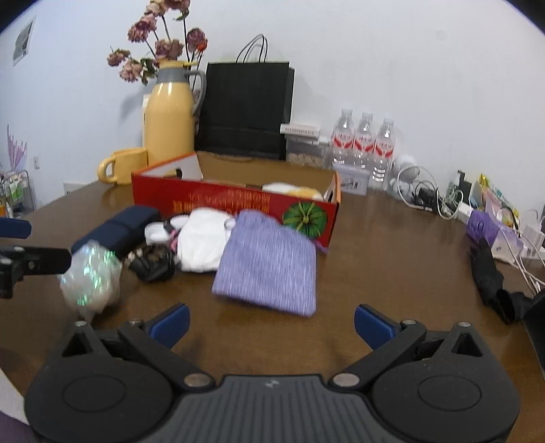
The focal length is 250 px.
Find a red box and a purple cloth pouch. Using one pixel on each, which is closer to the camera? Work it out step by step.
Red box: at (157, 191), depth ≈ 35.8 cm
Purple cloth pouch: at (267, 265), depth ≈ 25.1 cm
Compare the depths: 25.1 < 35.8
Closer to the camera: purple cloth pouch
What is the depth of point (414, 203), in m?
0.662
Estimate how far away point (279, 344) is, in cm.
20.2
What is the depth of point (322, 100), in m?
0.662
